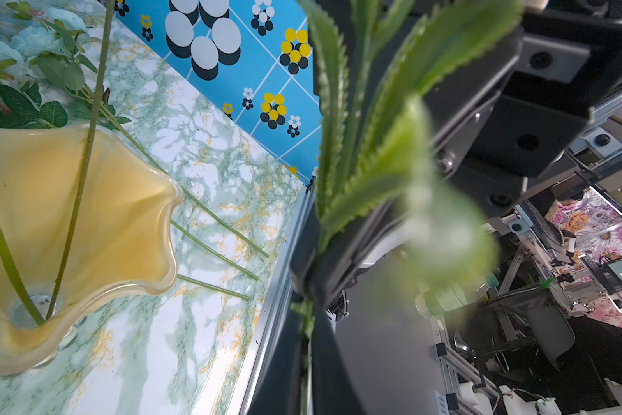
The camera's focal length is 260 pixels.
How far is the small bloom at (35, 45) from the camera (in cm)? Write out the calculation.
Physical span ≈ 5.0 cm
Edge pixels: (27, 57), (47, 30)
Span in the image = √((47 − 27)² + (57 − 30)²) = 34 px
Depth = focal length × physical span / span in the image = 260 × 5.0 / 34 = 38.2 cm
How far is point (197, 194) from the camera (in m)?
0.512
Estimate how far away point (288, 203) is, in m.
0.689
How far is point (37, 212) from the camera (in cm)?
20.9
